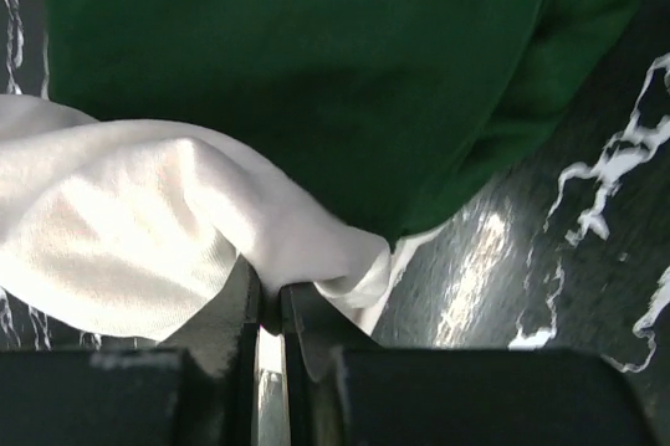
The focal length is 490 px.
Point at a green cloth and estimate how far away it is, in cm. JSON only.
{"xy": [389, 75], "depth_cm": 22.0}
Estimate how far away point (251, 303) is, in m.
0.10
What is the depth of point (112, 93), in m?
0.28
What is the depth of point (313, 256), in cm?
12.5
